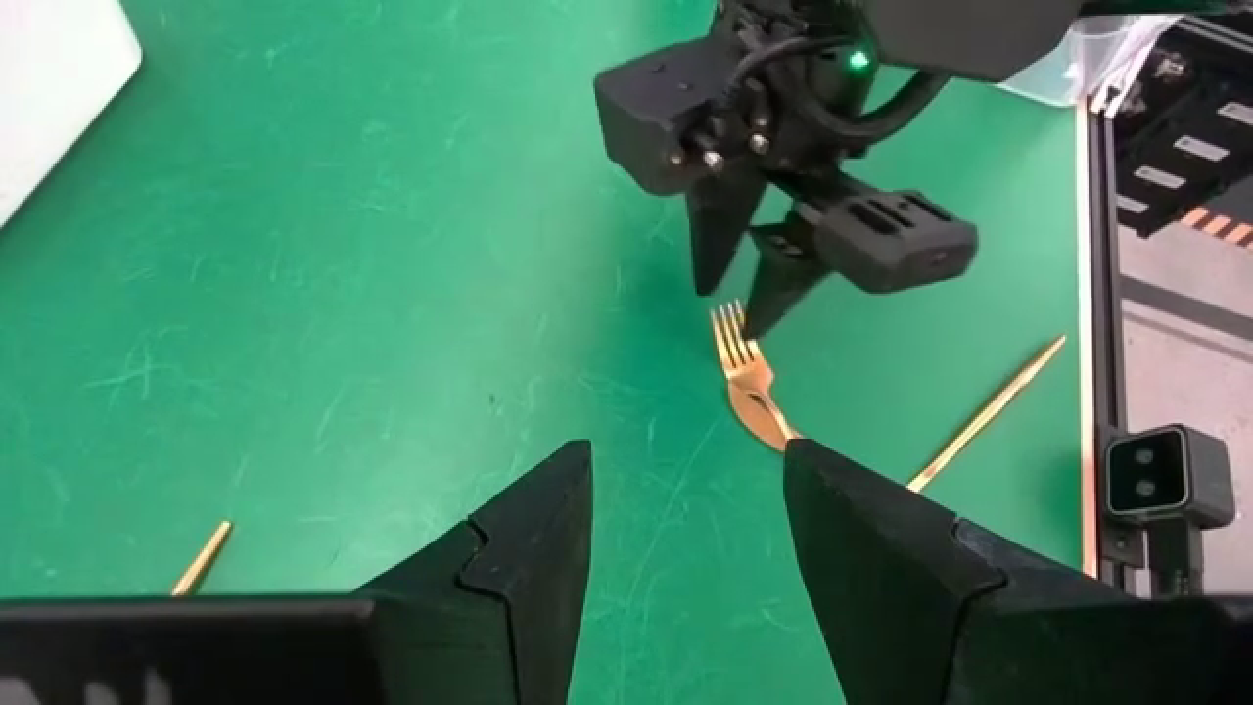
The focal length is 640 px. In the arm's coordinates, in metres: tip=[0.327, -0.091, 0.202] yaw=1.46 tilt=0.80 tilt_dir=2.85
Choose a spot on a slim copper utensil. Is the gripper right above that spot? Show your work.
Slim copper utensil: pixel (989, 412)
Where the gripper would land: (576, 587)
Gap right in the image ≈ 0.234 m
Gap up in the image ≈ 0.097 m
Image right, in the arm's axes = (cos(yaw), sin(yaw)) = (cos(1.46), sin(1.46)) = (0.111, 0.994)
Image up, in the arm's axes = (-sin(yaw), cos(yaw)) = (-0.994, 0.111)
Move = gap right * image right + gap up * image up = 0.234 * (0.111, 0.994) + 0.097 * (-0.994, 0.111) = (-0.070, 0.243) m
Target = tip + move = (0.327, -0.091) + (-0.070, 0.243) = (0.257, 0.152) m
Distance to move = sqrt((-0.070)^2 + 0.243^2) = 0.253 m
Lined up (within 0.02 m)? 0.253 >= 0.02, so no
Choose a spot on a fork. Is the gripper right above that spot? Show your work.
Fork: pixel (746, 369)
Where the gripper would land: (576, 587)
Gap right in the image ≈ 0.089 m
Gap up in the image ≈ 0.115 m
Image right, in the arm's axes = (cos(yaw), sin(yaw)) = (cos(1.46), sin(1.46)) = (0.111, 0.994)
Image up, in the arm's axes = (-sin(yaw), cos(yaw)) = (-0.994, 0.111)
Move = gap right * image right + gap up * image up = 0.089 * (0.111, 0.994) + 0.115 * (-0.994, 0.111) = (-0.104, 0.101) m
Target = tip + move = (0.327, -0.091) + (-0.104, 0.101) = (0.223, 0.010) m
Distance to move = sqrt((-0.104)^2 + 0.101^2) = 0.145 m
Lined up (within 0.02 m)? 0.145 >= 0.02, so no
